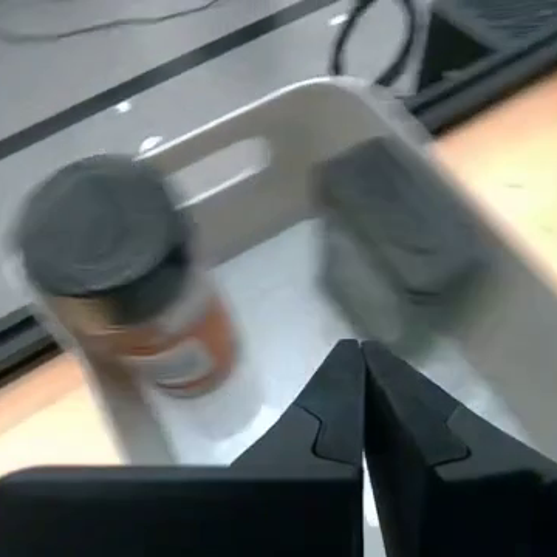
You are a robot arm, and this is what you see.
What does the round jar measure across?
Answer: I'd say 1.6 inches.
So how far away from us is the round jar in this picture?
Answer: 4.8 inches.
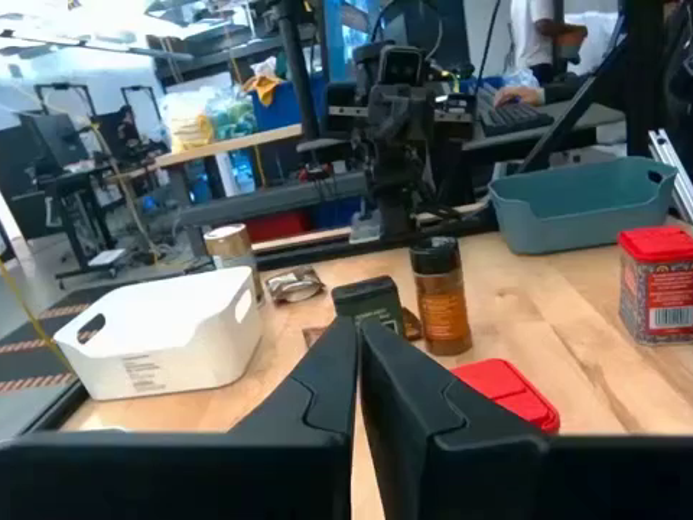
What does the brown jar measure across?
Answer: I'd say 1.6 inches.
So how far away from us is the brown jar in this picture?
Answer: 16.1 inches.
